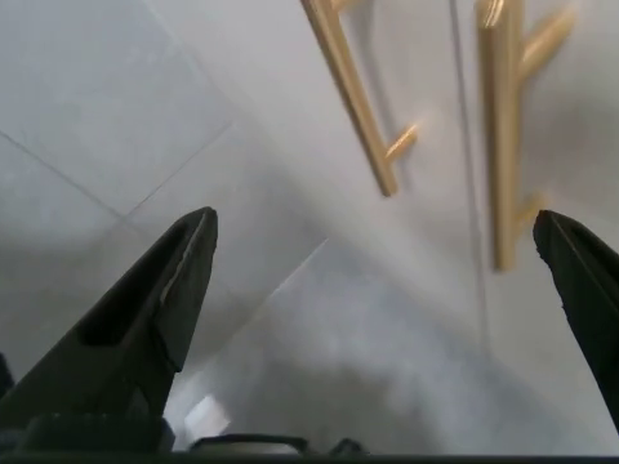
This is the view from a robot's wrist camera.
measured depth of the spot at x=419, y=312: 75.7 centimeters
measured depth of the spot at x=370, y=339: 76.8 centimeters
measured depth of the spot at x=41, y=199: 53.4 centimeters
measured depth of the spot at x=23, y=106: 46.7 centimeters
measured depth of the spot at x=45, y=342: 64.9 centimeters
